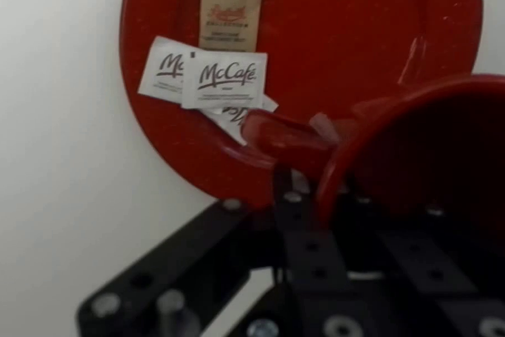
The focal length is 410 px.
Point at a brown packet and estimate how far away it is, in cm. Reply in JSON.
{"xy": [231, 0], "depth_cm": 29.1}
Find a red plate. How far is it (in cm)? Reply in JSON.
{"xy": [372, 18], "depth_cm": 30.7}
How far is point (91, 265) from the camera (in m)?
0.35
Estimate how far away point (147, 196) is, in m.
0.34
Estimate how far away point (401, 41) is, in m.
0.31
